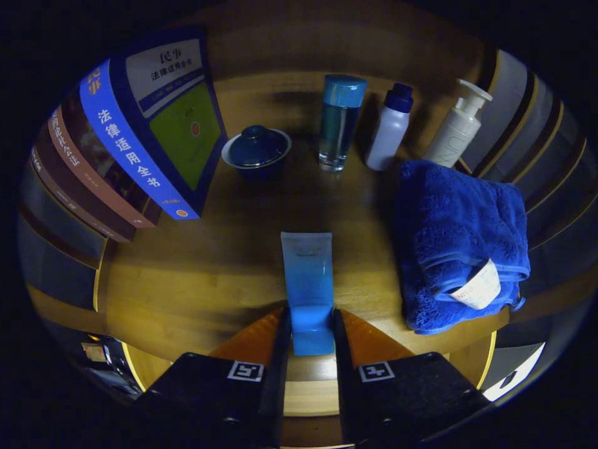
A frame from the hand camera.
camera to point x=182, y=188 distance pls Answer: 17.6 centimeters or so.
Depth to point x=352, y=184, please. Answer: 23.4 centimeters, roughly.
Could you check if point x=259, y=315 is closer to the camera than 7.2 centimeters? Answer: Nope
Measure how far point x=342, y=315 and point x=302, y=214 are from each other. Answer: It's about 12.4 centimeters.
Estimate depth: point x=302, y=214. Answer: Roughly 21.5 centimeters from the viewpoint.
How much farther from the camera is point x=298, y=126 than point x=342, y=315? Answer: by 13.6 centimeters
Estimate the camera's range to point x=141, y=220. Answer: Close to 19.1 centimeters.
